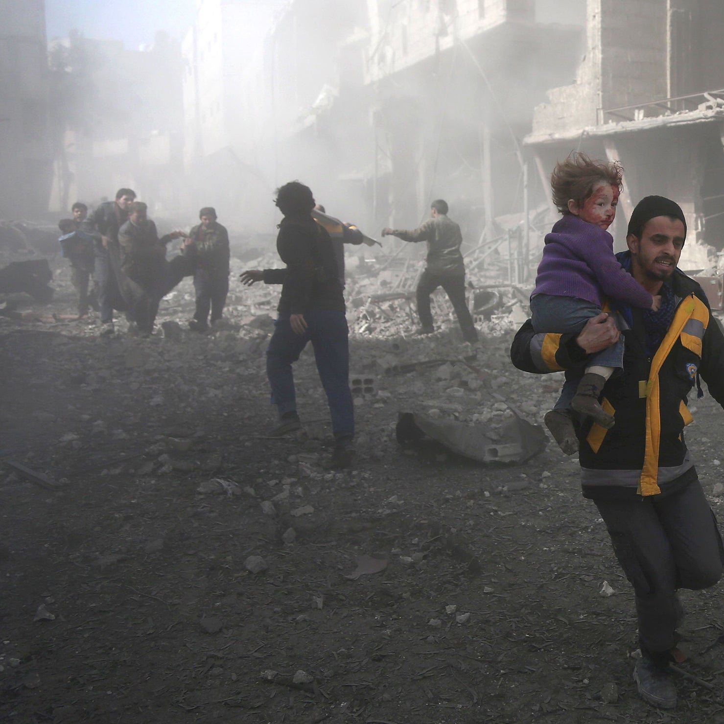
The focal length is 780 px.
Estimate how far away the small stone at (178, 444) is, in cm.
557.8
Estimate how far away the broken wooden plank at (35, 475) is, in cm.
496.1
